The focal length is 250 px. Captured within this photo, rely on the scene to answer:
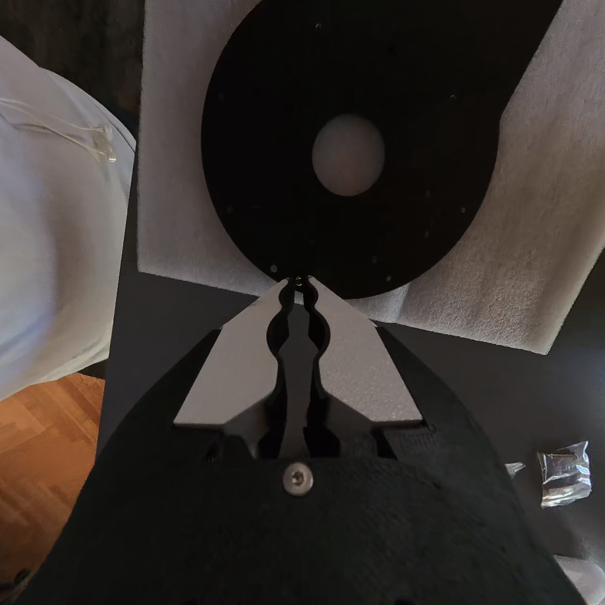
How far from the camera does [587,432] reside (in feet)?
0.655

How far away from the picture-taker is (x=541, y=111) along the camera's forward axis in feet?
0.449

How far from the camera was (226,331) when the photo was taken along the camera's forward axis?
0.094 meters

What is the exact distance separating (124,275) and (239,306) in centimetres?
7.7

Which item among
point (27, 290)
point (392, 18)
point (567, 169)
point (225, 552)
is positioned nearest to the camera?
point (225, 552)

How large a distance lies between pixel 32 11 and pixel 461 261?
1.718 metres

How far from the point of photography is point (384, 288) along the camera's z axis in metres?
0.159

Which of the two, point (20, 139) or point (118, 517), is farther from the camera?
point (20, 139)

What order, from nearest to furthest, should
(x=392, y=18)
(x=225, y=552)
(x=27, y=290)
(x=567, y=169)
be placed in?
(x=225, y=552) → (x=392, y=18) → (x=567, y=169) → (x=27, y=290)

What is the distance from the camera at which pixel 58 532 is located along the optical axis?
1.711 metres

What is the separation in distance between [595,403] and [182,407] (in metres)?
0.287

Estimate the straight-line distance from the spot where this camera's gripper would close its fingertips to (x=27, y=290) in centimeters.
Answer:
18.4

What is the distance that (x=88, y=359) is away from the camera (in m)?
0.269

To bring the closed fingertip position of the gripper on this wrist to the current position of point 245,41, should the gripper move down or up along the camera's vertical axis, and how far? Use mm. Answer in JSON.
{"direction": "up", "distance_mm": 116}

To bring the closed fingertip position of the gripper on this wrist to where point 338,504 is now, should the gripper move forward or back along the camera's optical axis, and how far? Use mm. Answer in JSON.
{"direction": "back", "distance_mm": 106}

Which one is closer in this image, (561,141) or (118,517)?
(118,517)

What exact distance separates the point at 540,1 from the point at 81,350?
1.310ft

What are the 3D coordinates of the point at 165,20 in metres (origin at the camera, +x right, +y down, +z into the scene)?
(-0.069, -0.142, 0.128)

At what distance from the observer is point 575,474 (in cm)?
20.7

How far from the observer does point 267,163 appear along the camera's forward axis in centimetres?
14.0

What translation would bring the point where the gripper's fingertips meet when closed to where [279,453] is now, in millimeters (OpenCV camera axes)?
(-17, 135, 52)

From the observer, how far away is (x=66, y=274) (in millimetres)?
192

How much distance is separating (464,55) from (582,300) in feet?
0.550

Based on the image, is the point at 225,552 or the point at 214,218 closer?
the point at 225,552

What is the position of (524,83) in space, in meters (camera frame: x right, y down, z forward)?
(0.116, -0.115, 0.133)

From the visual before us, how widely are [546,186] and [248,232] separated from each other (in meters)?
0.176

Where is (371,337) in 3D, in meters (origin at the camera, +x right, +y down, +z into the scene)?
(0.025, 0.012, 0.091)
